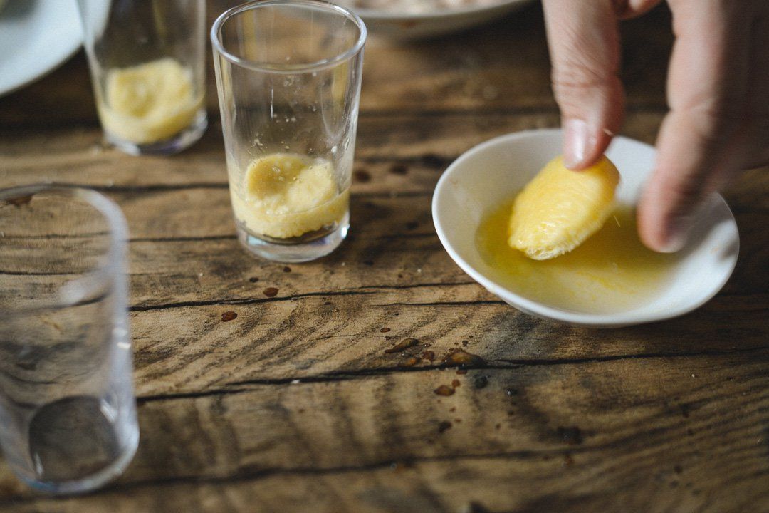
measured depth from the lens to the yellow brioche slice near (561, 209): 44.1 centimetres.
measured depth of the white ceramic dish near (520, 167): 49.1 centimetres.
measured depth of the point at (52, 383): 39.0 centimetres.
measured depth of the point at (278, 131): 46.3 centimetres.
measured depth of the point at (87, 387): 39.2 centimetres.
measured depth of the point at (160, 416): 40.5 centimetres.
